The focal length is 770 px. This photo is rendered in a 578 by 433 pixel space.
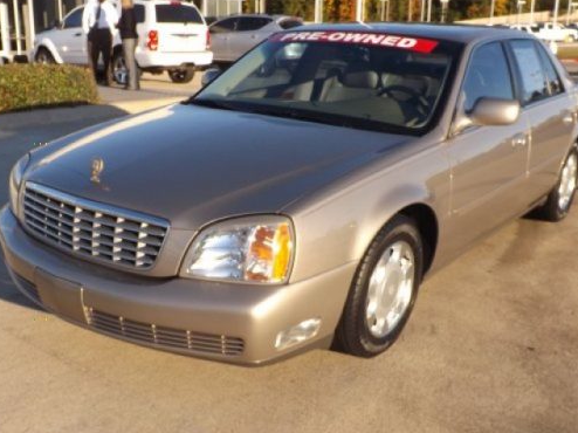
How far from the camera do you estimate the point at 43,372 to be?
11.7 feet

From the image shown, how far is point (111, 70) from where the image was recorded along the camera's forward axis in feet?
50.2

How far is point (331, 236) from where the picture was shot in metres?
3.25

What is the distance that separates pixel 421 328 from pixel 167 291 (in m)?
1.76

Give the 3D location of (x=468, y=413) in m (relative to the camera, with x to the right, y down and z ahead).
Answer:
(0.79, 0.87, 3.37)

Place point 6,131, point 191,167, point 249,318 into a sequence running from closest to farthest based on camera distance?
point 249,318
point 191,167
point 6,131

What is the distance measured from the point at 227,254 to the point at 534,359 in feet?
6.00

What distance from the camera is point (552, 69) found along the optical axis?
20.3 feet

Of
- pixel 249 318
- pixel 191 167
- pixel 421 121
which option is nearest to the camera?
pixel 249 318

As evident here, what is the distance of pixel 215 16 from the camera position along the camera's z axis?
40.2 metres

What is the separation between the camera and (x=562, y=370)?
151 inches

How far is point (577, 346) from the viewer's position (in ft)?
13.5

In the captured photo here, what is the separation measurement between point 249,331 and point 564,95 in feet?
13.8

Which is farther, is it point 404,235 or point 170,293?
point 404,235

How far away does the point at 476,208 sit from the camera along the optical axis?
4514 millimetres

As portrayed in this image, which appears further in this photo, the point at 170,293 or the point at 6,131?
the point at 6,131

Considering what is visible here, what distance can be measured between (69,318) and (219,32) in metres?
20.1

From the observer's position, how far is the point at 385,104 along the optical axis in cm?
432

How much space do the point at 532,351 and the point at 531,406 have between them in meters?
0.64

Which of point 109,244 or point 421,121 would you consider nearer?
point 109,244

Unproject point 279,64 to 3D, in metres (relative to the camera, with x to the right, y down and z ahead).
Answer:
(-0.06, -0.95, 4.88)

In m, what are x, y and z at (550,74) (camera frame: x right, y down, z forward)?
(2.04, -1.10, 6.10)

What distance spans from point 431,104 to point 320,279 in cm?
154
